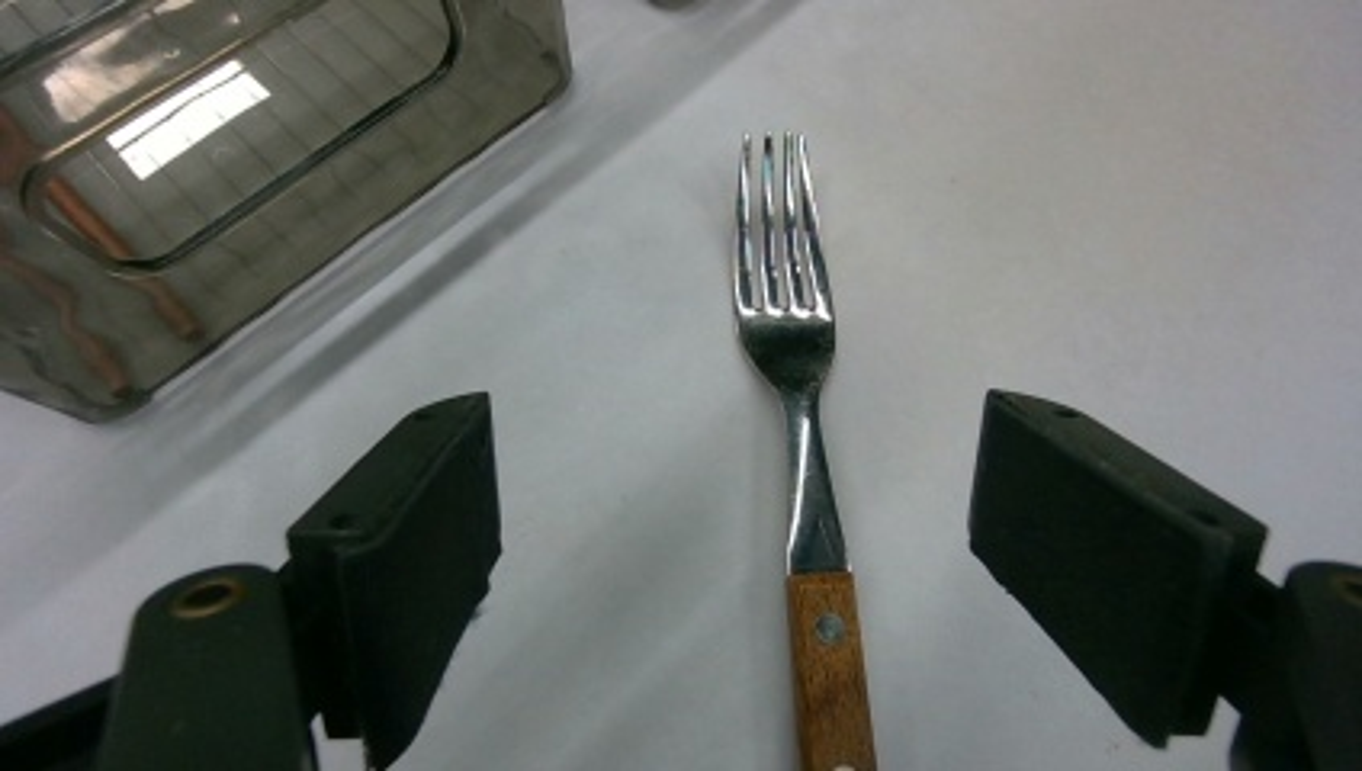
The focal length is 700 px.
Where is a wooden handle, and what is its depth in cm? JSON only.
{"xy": [820, 592], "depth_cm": 14.1}
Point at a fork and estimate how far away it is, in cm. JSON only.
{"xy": [782, 297], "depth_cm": 17.4}
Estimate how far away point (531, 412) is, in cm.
16.3
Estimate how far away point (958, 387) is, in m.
0.167
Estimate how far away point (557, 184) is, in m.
0.186
